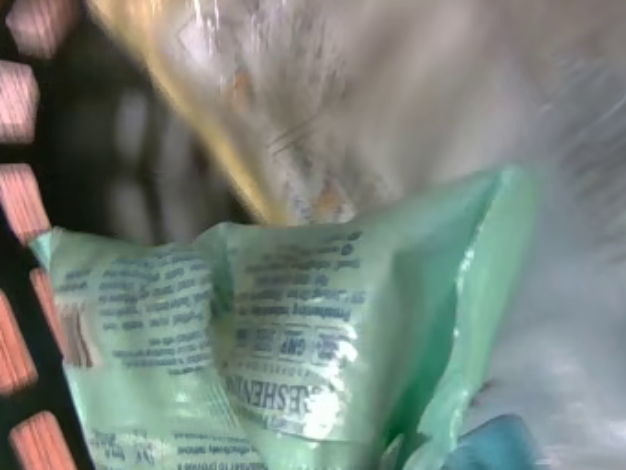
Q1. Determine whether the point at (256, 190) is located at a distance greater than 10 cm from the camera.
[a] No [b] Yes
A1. b

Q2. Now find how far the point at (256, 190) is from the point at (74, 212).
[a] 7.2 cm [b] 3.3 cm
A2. a

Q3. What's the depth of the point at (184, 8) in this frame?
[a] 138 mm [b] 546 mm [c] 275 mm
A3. a

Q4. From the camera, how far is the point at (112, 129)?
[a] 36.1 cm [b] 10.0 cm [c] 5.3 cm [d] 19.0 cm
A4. d

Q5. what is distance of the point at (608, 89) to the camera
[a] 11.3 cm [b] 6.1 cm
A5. a

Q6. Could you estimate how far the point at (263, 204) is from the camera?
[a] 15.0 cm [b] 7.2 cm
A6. a

